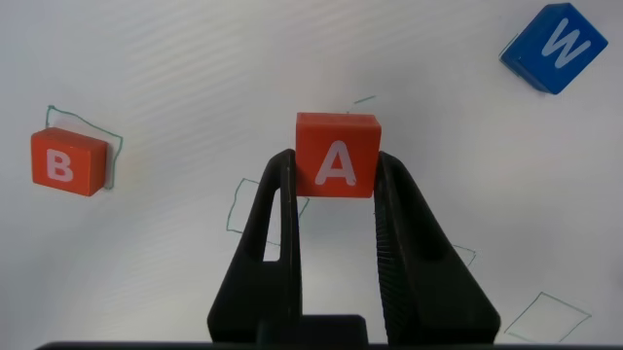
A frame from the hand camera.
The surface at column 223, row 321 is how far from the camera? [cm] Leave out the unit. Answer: 6.6
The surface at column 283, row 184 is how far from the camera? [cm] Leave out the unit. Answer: 10.3
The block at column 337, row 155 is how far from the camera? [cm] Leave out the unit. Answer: 11.0
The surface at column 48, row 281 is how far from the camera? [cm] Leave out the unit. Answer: 21.4
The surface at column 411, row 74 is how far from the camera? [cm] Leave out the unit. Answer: 15.9
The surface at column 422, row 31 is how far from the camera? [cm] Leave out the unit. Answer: 15.1
